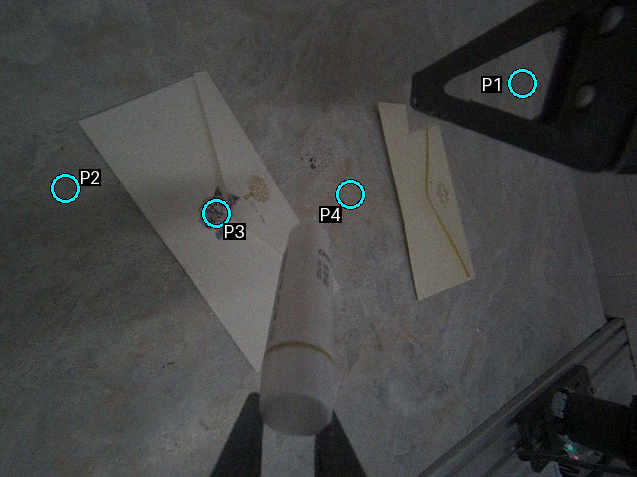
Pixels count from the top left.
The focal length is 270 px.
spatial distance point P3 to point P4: 146 mm.
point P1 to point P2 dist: 684 mm.
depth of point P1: 543 mm.
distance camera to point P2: 163 mm.
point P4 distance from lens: 297 mm.
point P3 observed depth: 216 mm.
